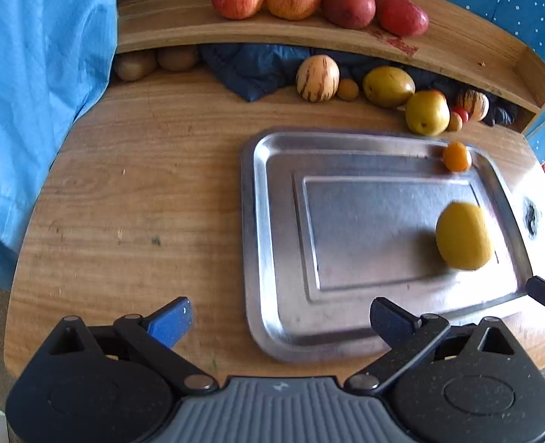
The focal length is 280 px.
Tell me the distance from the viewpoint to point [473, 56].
Close to 29.8 centimeters.

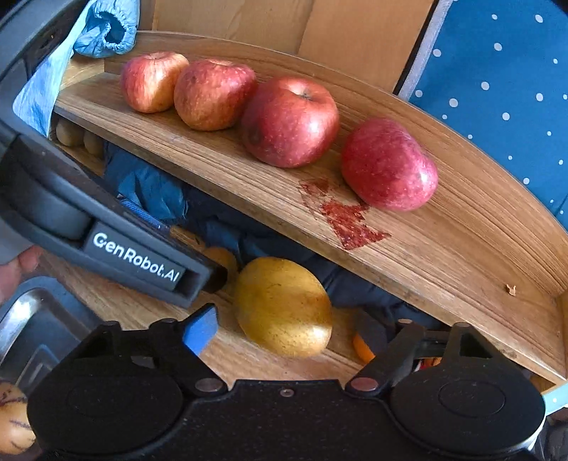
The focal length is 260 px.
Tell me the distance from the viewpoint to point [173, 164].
Close to 16.2 centimeters.

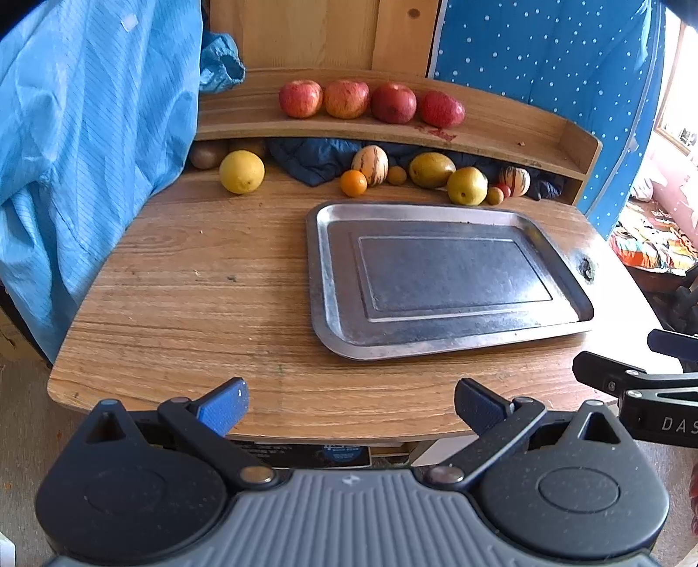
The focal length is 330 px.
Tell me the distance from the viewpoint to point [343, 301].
Close to 27.5 centimeters.

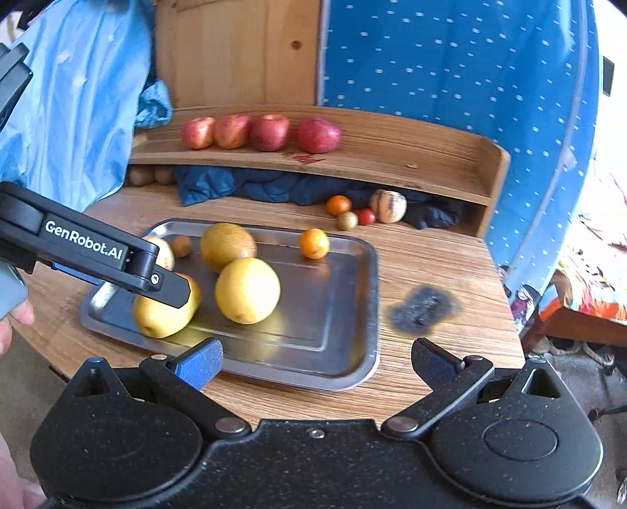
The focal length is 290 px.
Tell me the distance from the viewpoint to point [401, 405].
Close to 20.2 centimeters.

